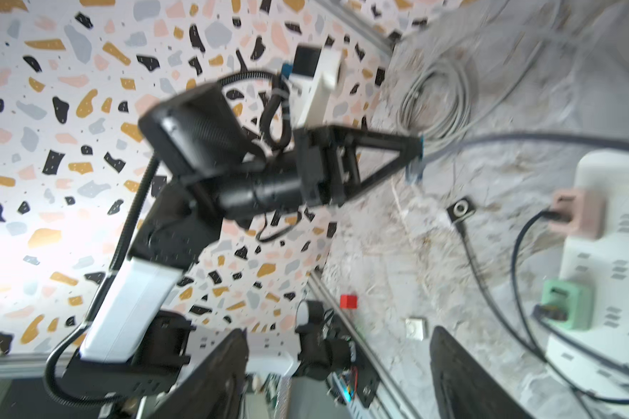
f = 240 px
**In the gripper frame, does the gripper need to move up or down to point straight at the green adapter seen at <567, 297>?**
For pointing at the green adapter seen at <567, 297>, the required vertical shift in the gripper's own frame is down.

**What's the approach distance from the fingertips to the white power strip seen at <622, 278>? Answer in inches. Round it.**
Depth-wise, along the approach, the white power strip seen at <622, 278> lies in front of the fingers by 4 inches.

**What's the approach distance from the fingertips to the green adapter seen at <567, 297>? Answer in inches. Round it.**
Depth-wise, along the approach, the green adapter seen at <567, 297> lies in front of the fingers by 4 inches.

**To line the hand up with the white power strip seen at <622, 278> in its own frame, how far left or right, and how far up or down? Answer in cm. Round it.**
In the tool frame, pointing the fingers straight at the white power strip seen at <622, 278> calls for a shift of 26 centimeters right and 7 centimeters down.

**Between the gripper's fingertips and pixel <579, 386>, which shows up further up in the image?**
The gripper's fingertips are further up in the image.

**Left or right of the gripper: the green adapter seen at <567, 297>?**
With respect to the fingers, the green adapter seen at <567, 297> is located on the right.

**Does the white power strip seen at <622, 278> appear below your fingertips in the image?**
No.

